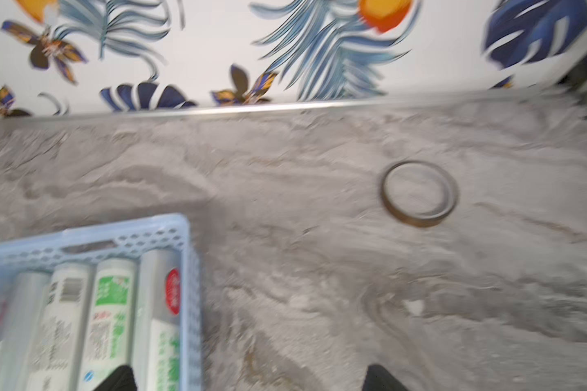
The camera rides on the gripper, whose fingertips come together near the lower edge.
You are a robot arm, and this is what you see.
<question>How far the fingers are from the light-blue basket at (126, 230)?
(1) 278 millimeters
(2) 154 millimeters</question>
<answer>1</answer>
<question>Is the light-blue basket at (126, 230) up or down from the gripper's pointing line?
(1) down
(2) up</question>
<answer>1</answer>
